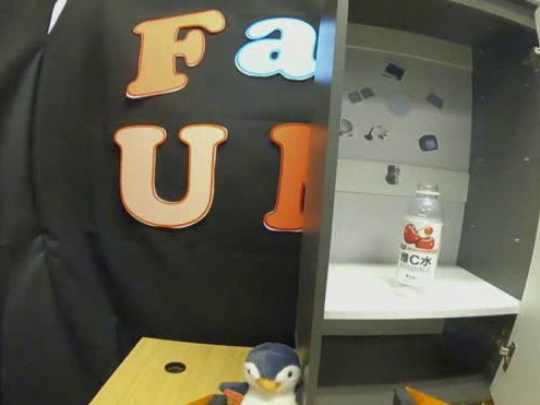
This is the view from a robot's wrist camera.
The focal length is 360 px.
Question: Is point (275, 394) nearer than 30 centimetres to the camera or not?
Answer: no

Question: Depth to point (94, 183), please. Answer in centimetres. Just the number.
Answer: 96.6

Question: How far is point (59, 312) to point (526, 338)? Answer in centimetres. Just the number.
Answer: 119.3

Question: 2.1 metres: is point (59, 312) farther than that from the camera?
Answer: no

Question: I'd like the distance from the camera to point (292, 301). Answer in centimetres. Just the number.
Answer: 96.2

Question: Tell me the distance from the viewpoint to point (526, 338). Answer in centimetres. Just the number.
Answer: 42.1

